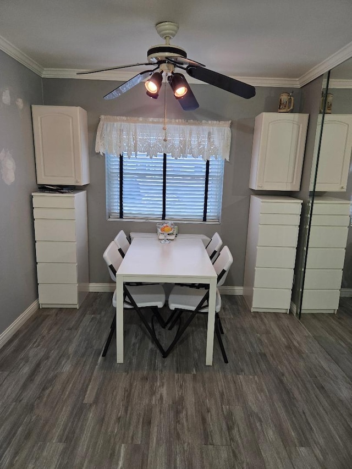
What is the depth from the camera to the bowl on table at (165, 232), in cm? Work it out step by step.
Opposite edges: (166, 221), (166, 243)
Physical size parallel to the image plane ≈ 23.2 cm
Size in the image = 243 - 221 = 22 px
Focal length ≈ 300 px
Depth = focal length × physical size / size in the image = 300 × 23.2 / 22 = 316.4 cm
